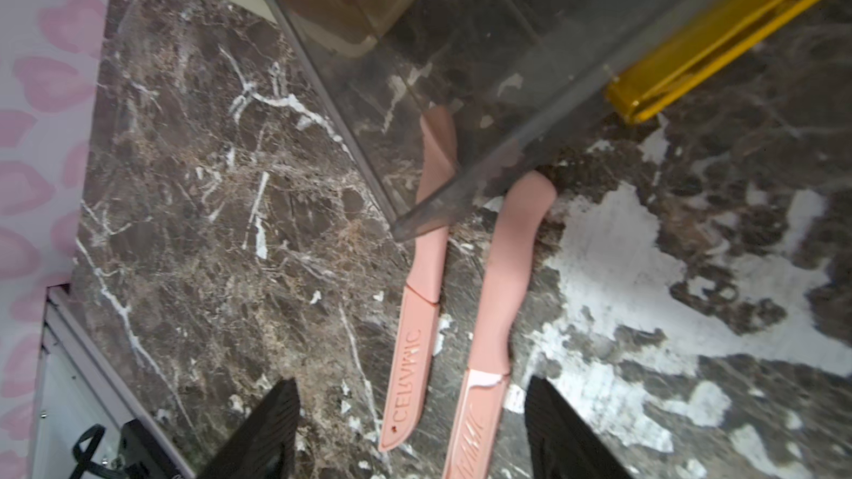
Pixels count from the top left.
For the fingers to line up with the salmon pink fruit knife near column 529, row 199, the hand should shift 5 cm to the right.
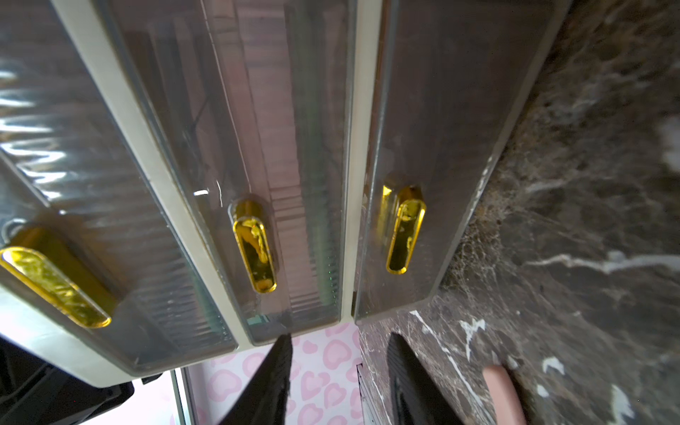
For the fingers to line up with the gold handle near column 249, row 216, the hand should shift 4 cm to the left.
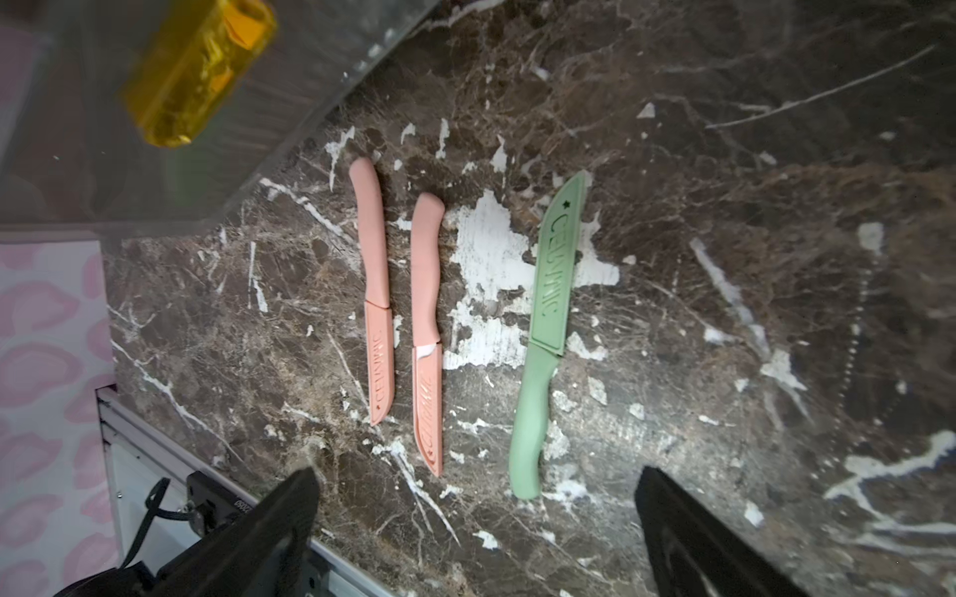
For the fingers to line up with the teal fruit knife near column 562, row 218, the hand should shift 4 cm to the right.
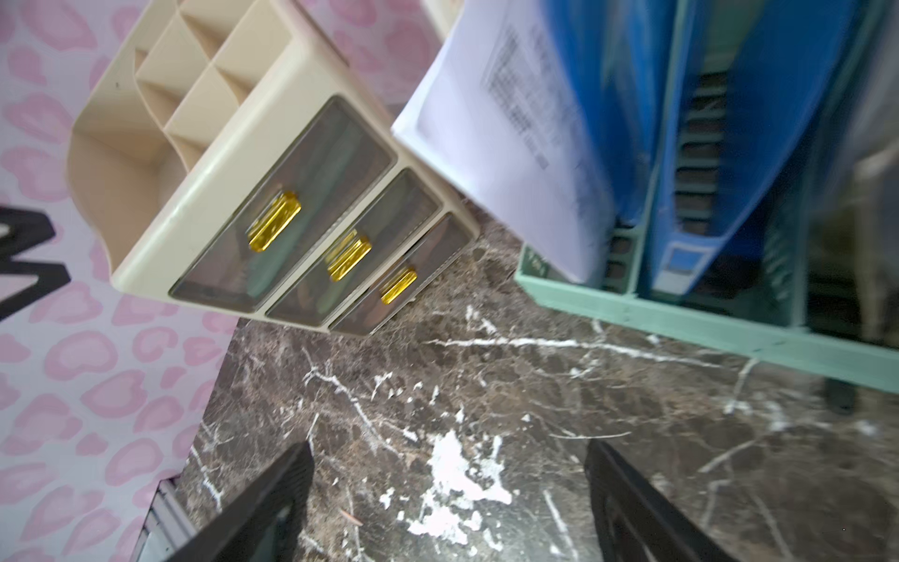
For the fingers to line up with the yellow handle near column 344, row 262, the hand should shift 9 cm to the left.
